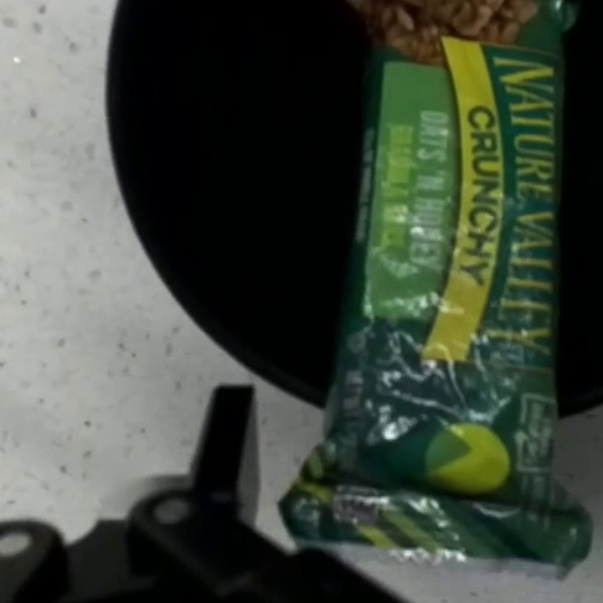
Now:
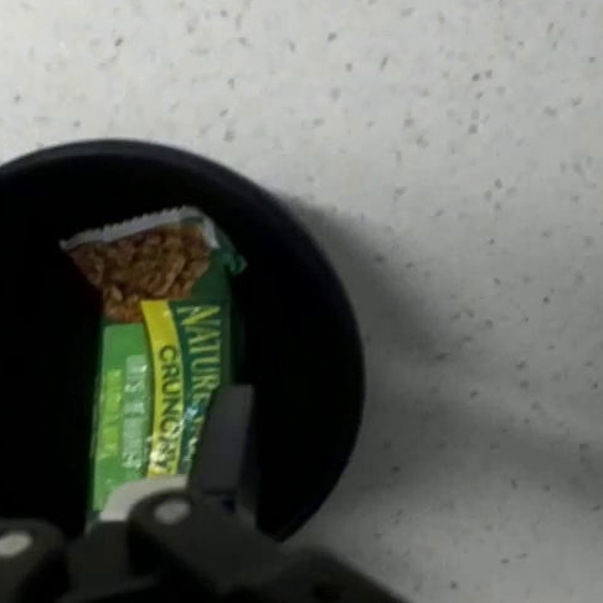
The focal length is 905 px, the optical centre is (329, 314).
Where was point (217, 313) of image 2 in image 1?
[550, 76]
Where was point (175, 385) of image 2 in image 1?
[491, 163]
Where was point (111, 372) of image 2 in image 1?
[395, 127]
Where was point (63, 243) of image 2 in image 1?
out of view
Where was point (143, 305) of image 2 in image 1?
[445, 44]
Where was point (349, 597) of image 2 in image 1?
on the gripper
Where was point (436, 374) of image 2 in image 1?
out of view
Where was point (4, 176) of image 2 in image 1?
out of view
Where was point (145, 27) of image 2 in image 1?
out of view
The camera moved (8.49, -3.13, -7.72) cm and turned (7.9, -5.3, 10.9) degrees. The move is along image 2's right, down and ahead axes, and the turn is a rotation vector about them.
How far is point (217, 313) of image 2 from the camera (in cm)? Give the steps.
Match in image 1: (550, 76)
Lens distortion: small
Without the rotation = (550, 76) rotated by (-7.9, 5.3, -10.9) degrees = (595, 156)
Shift in x = 595 - 217 = 378 px
Pixels from centre = 595 - 329 = 266 px
Depth = (focal length × move right - pixels from centre × move ahead) / shift = (905 × 8.49 - 266 × (-7.72)) / 378 = (7683.45 - (-2053.52)) / 378 = 9736.97 / 378 = 25.8 cm
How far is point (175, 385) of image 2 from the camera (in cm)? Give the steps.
Match in image 1: (491, 163)
Lens distortion: small
Without the rotation = (491, 163) rotated by (-7.9, 5.3, -10.9) degrees = (555, 251)
Shift in x = 555 - 175 = 380 px
Pixels from centre = 555 - 329 = 226 px
Depth = (focal length × move right - pixels from centre × move ahead) / shift = (905 × 8.49 - 226 × (-7.72)) / 380 = (7683.45 - (-1744.72)) / 380 = 9428.17 / 380 = 24.8 cm
